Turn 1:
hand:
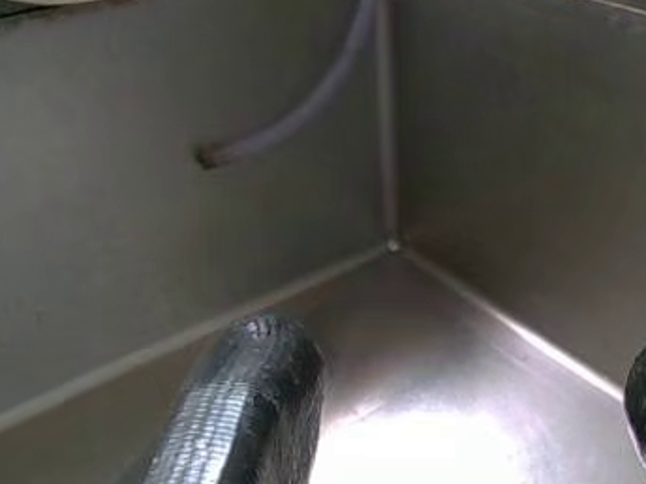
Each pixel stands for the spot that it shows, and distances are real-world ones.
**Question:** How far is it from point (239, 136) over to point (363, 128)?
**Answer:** 0.095 m.

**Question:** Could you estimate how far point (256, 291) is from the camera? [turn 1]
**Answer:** 0.548 m.

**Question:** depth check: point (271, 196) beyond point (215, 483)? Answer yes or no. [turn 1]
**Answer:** Yes.

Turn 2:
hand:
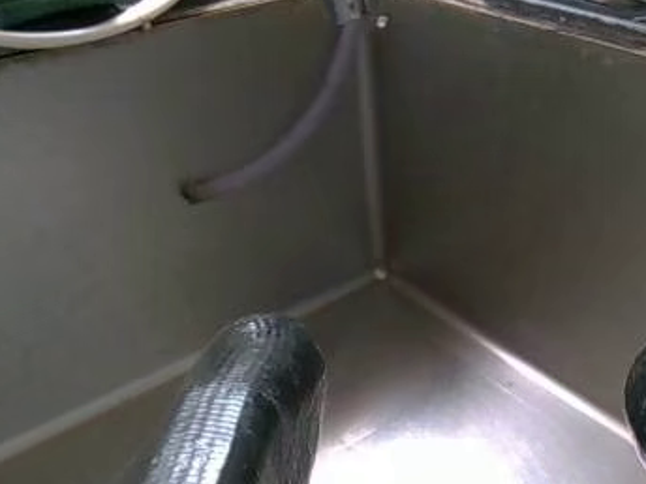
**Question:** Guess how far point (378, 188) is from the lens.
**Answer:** 0.560 m.

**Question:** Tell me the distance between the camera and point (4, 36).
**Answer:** 0.382 m.

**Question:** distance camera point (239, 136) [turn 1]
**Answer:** 0.488 m.

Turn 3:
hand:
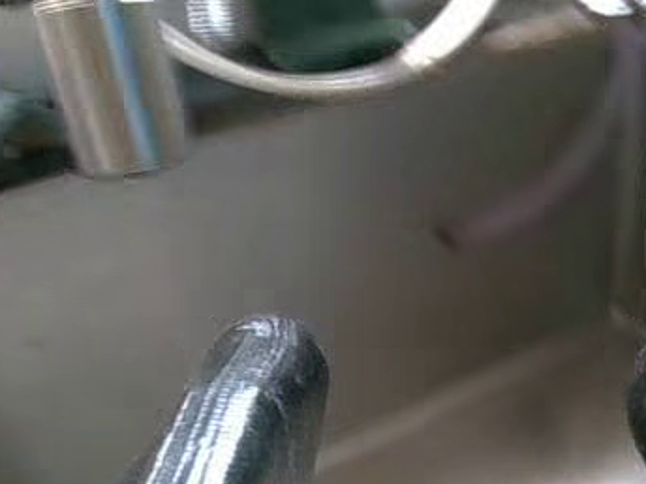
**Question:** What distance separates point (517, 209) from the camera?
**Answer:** 0.450 m.

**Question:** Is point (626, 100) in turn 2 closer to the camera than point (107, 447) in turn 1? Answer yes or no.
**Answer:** Yes.

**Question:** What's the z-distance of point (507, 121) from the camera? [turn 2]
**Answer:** 0.426 m.

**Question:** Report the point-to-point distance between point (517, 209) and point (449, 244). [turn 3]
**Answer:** 0.049 m.

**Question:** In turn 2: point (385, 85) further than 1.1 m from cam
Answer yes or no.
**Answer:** No.

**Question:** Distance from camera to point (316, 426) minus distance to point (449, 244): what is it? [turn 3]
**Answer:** -0.348 m.

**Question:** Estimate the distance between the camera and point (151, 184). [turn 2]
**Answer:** 0.472 m.

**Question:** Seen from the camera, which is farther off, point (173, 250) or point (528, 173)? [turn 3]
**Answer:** Point (528, 173).

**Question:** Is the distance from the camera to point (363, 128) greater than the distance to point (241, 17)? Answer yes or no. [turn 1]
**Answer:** Yes.

